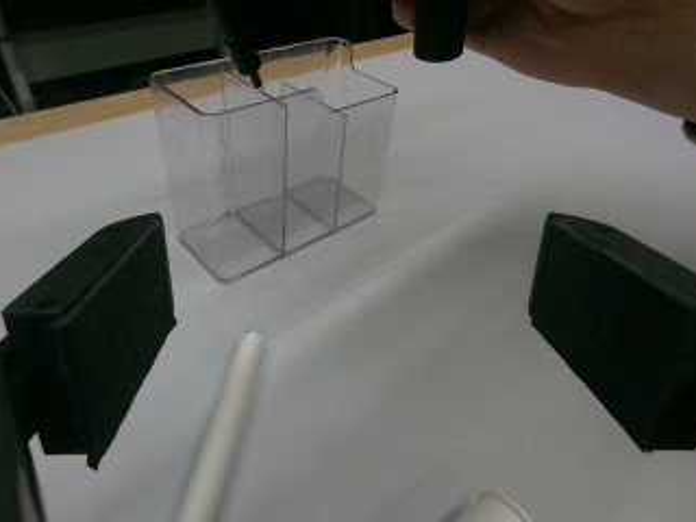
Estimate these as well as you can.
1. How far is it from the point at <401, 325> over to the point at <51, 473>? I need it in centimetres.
I get 17.1 cm.
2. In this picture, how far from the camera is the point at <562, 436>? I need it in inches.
Depth: 8.4 in.
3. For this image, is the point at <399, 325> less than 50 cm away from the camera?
Yes
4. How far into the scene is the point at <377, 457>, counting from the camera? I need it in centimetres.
19.5 cm, roughly.
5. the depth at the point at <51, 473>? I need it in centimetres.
About 17.4 cm.
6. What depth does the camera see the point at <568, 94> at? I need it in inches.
I'd say 21.8 in.
